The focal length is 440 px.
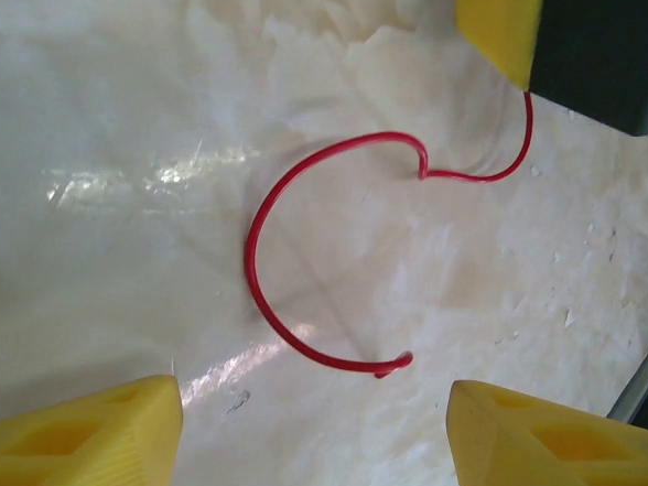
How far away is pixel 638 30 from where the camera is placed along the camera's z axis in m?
0.107

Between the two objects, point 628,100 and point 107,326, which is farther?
point 628,100

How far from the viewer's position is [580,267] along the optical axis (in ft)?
0.853

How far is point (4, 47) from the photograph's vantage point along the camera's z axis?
7.9cm

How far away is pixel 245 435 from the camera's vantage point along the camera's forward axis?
119 millimetres

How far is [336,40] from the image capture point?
0.427ft

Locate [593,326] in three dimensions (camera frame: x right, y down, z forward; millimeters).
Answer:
(173, 54, 282)

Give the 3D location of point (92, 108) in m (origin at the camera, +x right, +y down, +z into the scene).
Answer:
(-0.049, -0.028, 0.089)

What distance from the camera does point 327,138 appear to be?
0.131 m

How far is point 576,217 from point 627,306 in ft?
0.398

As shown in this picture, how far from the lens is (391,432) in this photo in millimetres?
160

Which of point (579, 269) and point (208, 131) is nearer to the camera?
point (208, 131)

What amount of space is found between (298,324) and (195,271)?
0.120 ft

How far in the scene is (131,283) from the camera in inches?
3.82

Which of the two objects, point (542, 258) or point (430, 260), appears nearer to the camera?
point (430, 260)

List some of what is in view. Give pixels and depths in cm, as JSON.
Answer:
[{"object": "worktop", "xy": [99, 106], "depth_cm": 9.0}]

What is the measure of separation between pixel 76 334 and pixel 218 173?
49 millimetres
